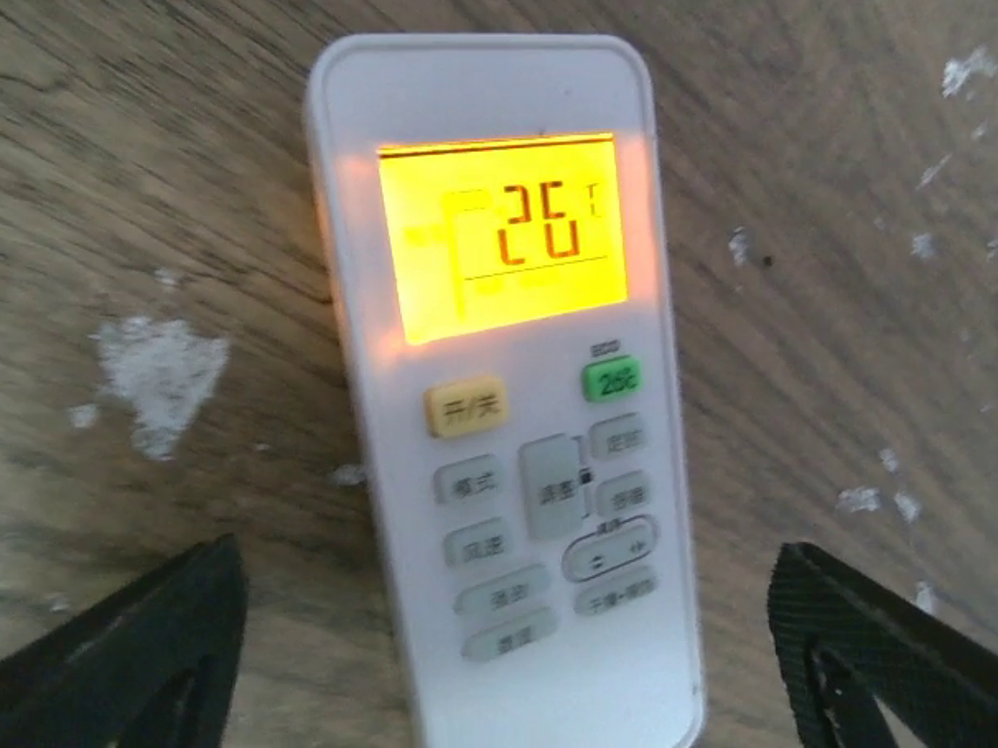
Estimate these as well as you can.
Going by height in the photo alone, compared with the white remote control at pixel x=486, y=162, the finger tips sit lower.
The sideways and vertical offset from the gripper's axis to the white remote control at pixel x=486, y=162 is 0.5 centimeters to the left and 5.7 centimeters up.
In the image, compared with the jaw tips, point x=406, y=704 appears lower.
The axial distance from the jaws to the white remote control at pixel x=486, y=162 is 2.5 centimeters.
